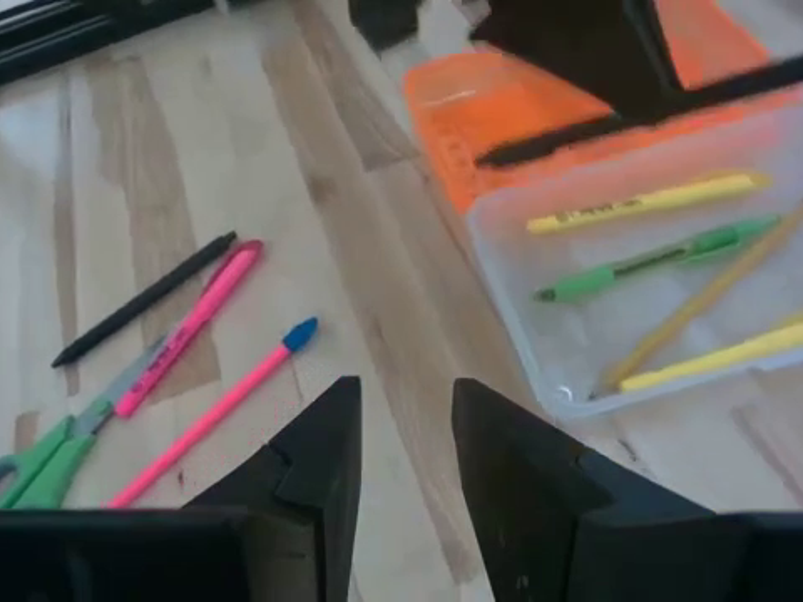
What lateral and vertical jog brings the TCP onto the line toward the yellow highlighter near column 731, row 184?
Translate 20.6 cm to the right and 1.1 cm up.
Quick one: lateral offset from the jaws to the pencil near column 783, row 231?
Probably 22.7 cm to the right.
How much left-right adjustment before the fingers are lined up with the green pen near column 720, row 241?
18.9 cm to the right, approximately.
